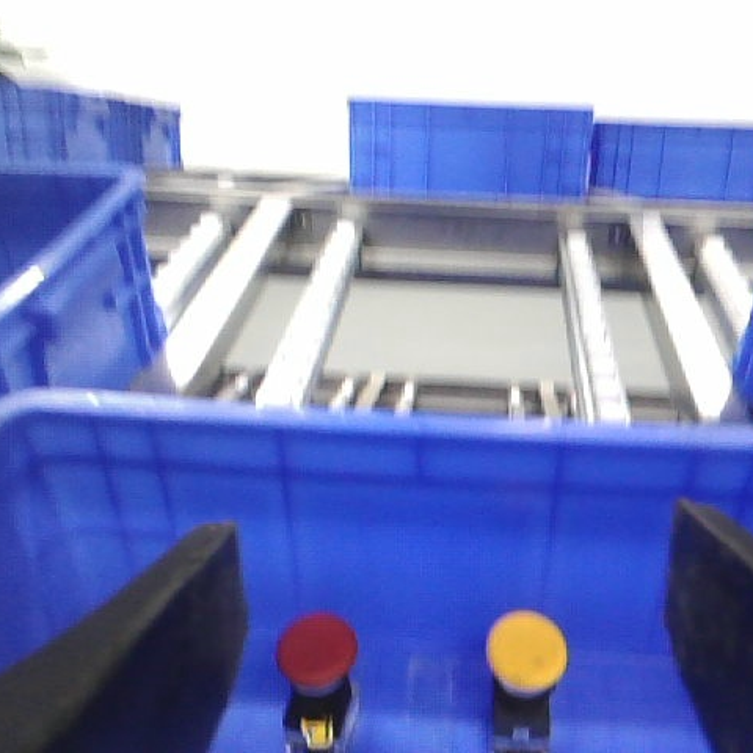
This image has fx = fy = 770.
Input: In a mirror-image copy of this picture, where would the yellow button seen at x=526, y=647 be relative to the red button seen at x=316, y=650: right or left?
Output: left
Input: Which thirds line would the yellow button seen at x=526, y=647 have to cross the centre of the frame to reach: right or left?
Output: left
